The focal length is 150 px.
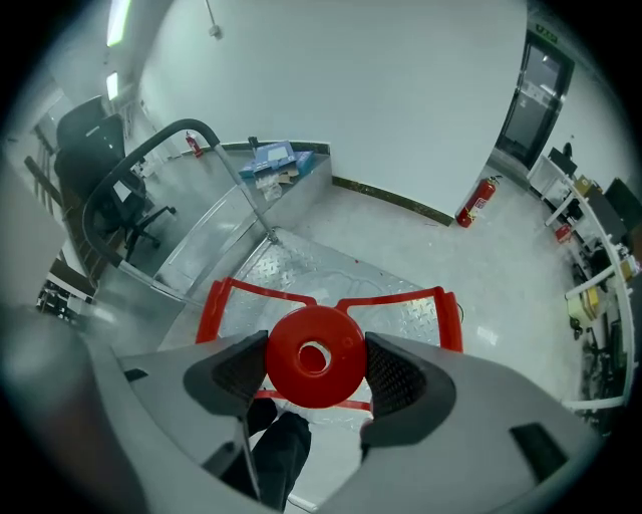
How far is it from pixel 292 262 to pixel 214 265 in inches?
15.02

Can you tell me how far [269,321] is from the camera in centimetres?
59.0

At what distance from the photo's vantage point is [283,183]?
874mm

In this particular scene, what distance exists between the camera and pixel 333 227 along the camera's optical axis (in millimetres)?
1047

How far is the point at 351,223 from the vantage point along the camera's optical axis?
3.452ft

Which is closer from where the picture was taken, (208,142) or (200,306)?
(208,142)

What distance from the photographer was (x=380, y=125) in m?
0.716

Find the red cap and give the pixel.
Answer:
(313, 345)

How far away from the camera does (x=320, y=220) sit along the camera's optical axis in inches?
42.87

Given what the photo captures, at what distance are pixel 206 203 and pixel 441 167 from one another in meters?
1.657

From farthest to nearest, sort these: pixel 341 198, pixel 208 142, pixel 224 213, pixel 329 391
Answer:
pixel 341 198 → pixel 224 213 → pixel 208 142 → pixel 329 391

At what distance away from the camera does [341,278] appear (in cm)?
65.6

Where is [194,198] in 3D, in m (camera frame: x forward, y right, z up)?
(1.055, -1.117, 0.534)

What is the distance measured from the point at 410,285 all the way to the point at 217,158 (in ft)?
7.686

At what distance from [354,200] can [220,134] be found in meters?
1.866

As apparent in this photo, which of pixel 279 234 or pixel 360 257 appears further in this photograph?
pixel 360 257

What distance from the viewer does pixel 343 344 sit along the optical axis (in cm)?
8.0

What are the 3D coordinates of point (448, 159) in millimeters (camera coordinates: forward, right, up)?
(643, 753, 589)
